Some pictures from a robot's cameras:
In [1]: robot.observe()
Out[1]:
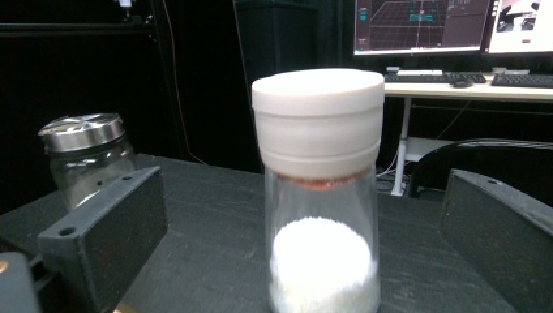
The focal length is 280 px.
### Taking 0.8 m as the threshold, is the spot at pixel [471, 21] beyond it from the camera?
Yep.

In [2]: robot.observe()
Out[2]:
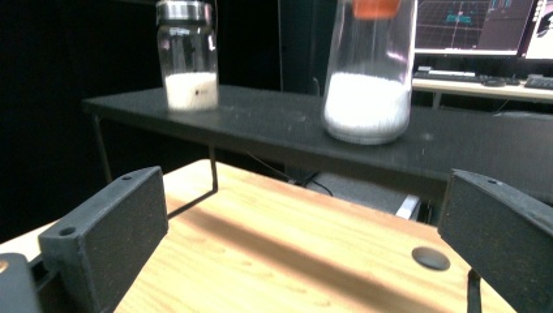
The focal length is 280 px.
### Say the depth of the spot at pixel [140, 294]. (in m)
Its depth is about 0.27 m.

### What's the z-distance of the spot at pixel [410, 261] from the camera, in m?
It's 0.31 m away.

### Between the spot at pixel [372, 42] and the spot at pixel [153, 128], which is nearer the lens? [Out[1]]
Should be the spot at pixel [153, 128].

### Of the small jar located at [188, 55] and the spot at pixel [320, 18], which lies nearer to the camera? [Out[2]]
I'd say the small jar located at [188, 55].

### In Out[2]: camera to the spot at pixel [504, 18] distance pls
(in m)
1.48 m, roughly.

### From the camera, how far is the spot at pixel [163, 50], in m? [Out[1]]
That's 1.29 m.

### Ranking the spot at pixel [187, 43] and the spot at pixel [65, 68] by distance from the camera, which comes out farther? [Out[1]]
The farther one is the spot at pixel [187, 43].

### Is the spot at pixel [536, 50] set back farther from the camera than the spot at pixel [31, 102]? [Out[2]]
Yep.

